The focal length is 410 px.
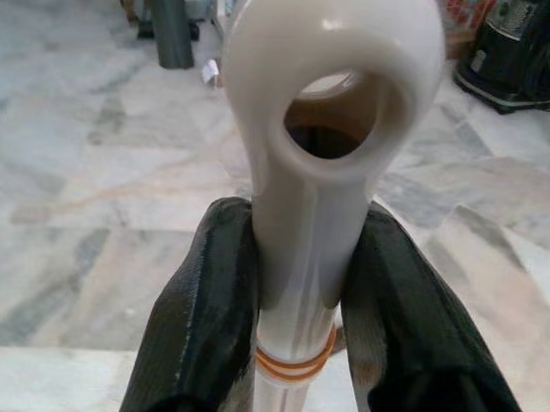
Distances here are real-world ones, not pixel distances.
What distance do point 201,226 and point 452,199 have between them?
3.940 feet

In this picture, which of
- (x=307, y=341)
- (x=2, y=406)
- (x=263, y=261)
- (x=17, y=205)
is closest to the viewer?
(x=263, y=261)

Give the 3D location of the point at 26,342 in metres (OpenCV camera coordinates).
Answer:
(-0.503, 0.277, 0.818)

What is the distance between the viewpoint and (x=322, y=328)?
0.100m

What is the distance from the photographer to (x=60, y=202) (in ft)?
3.438

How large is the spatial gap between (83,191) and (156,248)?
11.37 inches

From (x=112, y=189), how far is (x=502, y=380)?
1139mm

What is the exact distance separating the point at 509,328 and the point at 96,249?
3.150 feet

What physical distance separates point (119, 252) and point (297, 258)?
966 mm

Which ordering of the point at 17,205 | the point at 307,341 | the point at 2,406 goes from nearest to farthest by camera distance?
1. the point at 307,341
2. the point at 2,406
3. the point at 17,205

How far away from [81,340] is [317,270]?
0.889m

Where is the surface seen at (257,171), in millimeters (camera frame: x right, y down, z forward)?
(-3, -6, 66)

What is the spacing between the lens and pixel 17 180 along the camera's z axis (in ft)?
3.576

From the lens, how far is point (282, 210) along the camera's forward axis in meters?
0.068

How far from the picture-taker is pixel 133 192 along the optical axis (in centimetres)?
109.0

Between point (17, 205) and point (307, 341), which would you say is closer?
point (307, 341)

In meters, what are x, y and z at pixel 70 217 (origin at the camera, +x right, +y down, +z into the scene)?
(-0.518, 0.030, 1.018)

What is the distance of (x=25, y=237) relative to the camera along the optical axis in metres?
0.968

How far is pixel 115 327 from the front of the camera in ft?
2.779

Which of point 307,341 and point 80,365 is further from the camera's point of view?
point 80,365

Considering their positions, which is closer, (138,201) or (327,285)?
(327,285)

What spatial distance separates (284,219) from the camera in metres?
0.070

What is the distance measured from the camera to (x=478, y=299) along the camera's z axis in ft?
3.137
